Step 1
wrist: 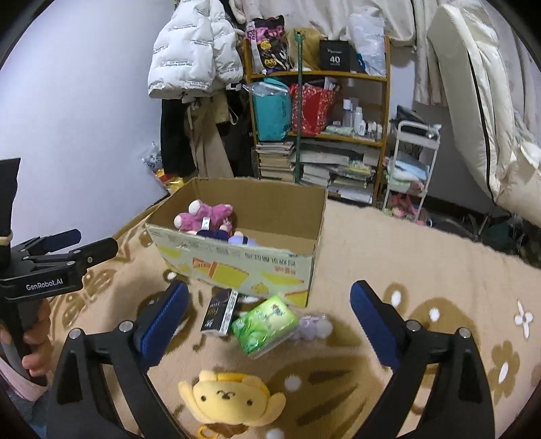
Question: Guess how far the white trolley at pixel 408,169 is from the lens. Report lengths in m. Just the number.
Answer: 0.750

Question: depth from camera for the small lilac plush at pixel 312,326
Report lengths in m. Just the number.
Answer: 0.249

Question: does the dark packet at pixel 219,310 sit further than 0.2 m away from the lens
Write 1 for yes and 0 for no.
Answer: 1

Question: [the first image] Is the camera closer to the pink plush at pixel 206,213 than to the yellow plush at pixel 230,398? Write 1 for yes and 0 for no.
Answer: 0

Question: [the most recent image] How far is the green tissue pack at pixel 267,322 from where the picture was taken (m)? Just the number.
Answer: 0.227

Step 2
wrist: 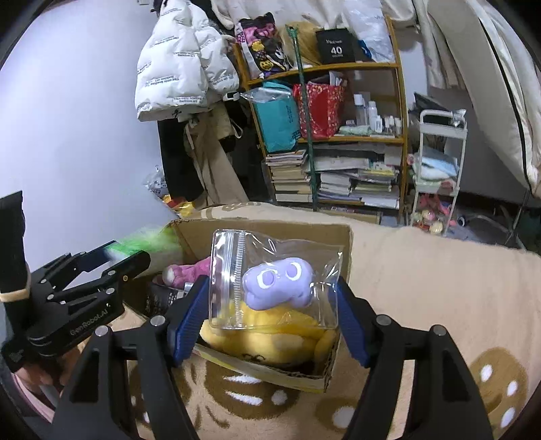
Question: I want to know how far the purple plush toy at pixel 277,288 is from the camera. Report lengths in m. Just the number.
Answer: 0.110

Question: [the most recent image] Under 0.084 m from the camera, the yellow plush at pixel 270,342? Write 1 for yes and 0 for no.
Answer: 0

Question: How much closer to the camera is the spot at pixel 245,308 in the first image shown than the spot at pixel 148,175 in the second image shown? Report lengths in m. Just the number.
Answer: 0.765

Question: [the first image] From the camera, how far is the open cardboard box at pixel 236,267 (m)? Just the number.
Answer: 0.251

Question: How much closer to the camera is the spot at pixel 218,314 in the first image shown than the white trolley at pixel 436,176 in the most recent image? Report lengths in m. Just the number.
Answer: 0.332

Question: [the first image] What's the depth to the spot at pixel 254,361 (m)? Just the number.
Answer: 0.222

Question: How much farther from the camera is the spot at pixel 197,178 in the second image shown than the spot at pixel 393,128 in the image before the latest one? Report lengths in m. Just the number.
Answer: 0.316

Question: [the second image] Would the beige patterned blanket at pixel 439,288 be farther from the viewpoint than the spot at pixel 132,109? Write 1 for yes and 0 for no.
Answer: 0

